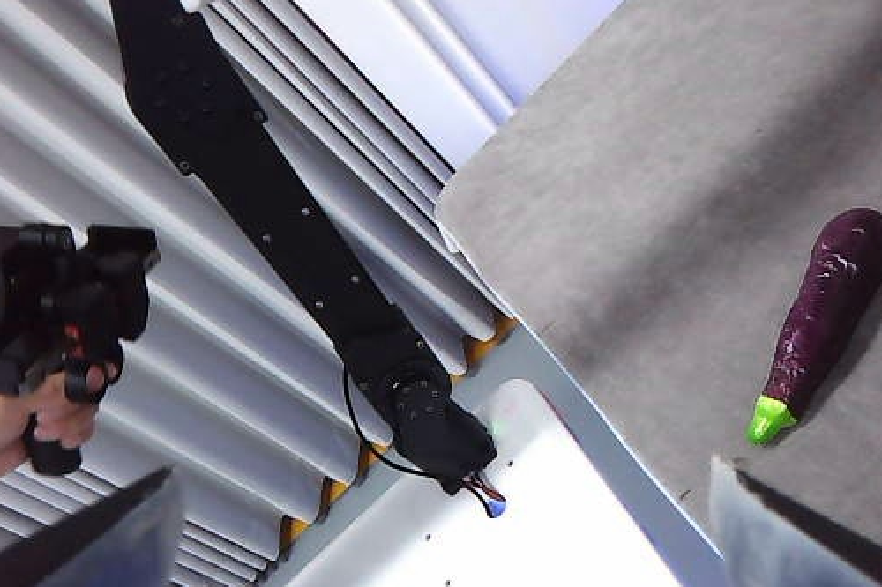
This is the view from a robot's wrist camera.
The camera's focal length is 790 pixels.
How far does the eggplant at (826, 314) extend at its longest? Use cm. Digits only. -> 16.0
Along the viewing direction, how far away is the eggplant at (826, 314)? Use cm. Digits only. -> 49.3
